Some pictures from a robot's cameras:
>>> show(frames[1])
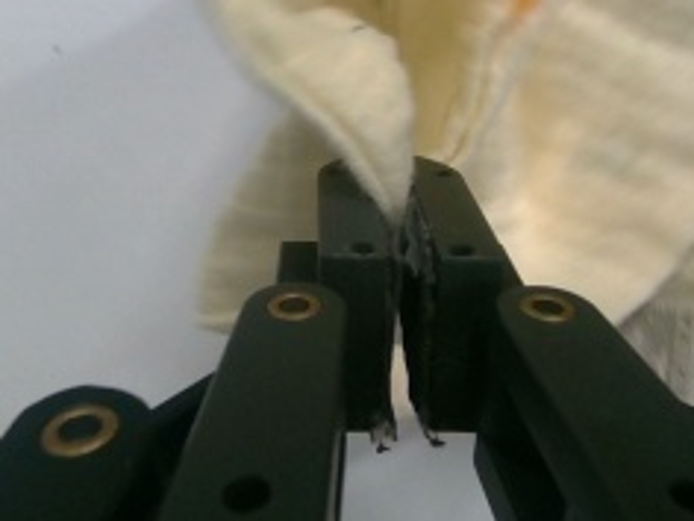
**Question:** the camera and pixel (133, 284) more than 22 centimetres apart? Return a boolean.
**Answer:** False

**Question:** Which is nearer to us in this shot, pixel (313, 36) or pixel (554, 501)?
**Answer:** pixel (554, 501)

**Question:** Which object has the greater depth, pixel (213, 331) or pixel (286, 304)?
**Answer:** pixel (213, 331)

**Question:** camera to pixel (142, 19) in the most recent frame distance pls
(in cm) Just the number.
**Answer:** 21.0

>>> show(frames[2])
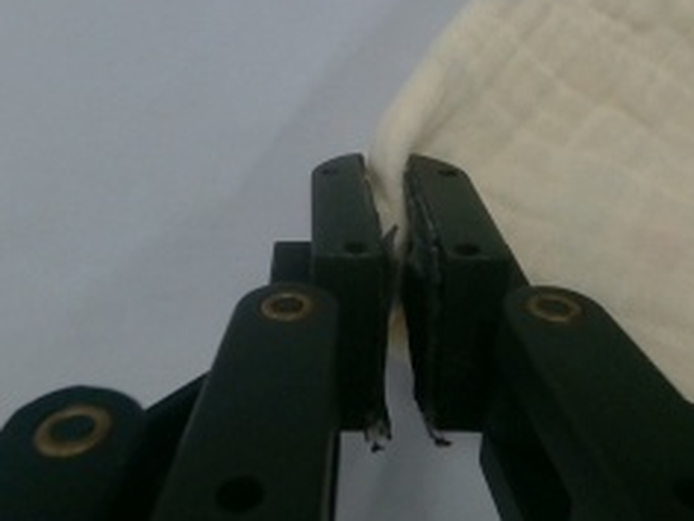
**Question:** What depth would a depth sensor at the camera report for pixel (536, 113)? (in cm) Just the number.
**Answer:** 15.0

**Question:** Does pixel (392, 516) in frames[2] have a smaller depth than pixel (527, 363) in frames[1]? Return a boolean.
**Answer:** False

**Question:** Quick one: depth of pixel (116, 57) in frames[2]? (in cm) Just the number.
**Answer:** 14.8

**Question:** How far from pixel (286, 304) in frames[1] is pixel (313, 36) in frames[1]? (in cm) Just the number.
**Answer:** 4.9

